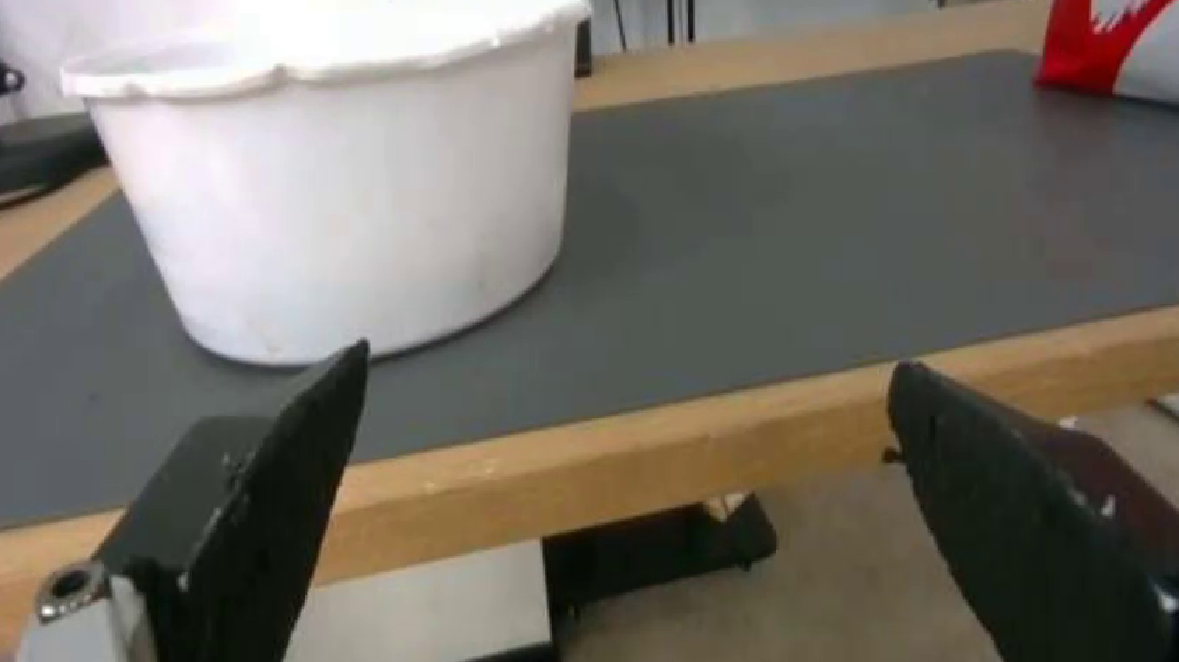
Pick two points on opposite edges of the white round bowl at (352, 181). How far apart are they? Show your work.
True size ~ 18.5 cm
Edges: (140, 229), (569, 134)
Apparent size = sqrt((569 - 140)**2 + (229 - 134)**2) = 439 px
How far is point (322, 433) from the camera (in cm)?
11.2
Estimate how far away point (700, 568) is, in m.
1.376
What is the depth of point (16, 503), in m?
0.232
